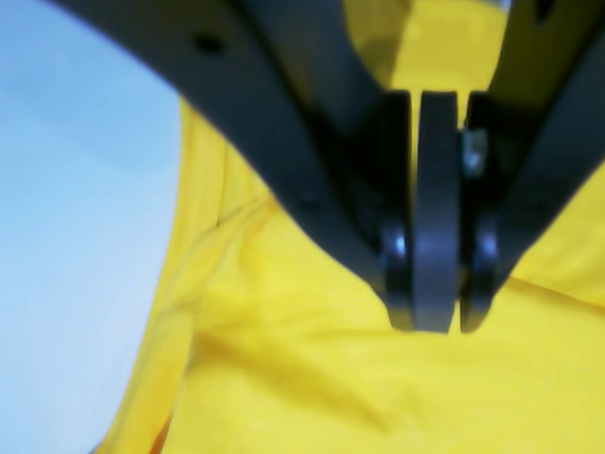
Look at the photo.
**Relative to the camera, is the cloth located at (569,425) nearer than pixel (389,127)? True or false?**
false

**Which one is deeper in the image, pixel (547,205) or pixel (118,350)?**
pixel (118,350)

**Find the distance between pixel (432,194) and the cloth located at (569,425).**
about 18.1 cm

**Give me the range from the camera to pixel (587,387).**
about 21.4 cm

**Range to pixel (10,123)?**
about 22.6 cm

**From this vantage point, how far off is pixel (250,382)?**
about 21.1 cm

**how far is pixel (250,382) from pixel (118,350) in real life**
about 4.8 cm

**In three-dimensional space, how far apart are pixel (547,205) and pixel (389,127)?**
about 3.1 cm

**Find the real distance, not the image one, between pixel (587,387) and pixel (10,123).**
about 24.7 cm

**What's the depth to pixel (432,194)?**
about 8.6 cm

